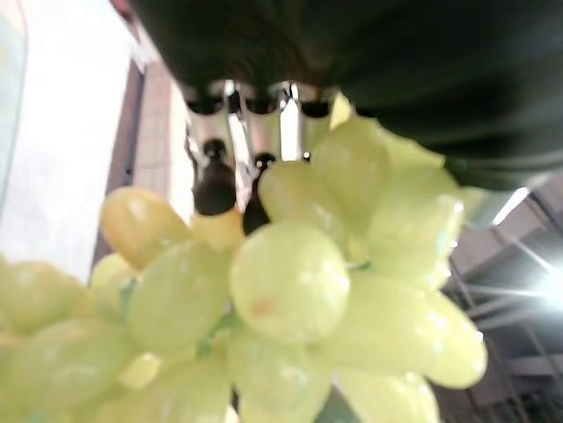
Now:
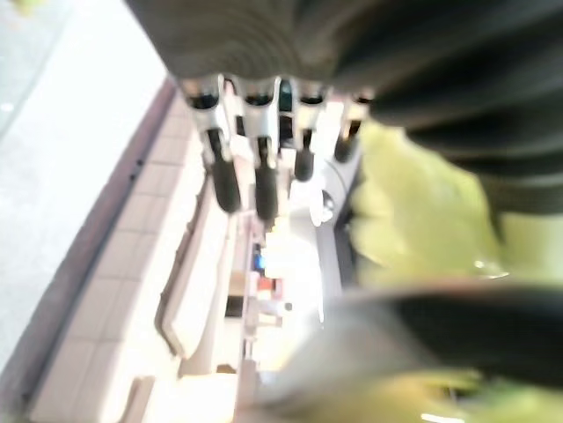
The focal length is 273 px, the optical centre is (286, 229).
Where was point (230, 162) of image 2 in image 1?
on the gripper
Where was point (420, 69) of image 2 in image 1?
on the gripper
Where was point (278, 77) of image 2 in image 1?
on the gripper
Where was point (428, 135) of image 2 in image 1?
on the gripper
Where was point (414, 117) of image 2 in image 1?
on the gripper
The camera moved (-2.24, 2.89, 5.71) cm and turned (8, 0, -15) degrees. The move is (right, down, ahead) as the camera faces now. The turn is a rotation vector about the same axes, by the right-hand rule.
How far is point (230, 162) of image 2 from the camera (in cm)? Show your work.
Same point in image 1: it moves with the camera, so can't triangulate
Estimated depth ≈ 9.1 cm
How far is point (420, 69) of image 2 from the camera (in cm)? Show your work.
Same point in image 1: it moves with the camera, so can't triangulate
Estimated depth ≈ 4.8 cm
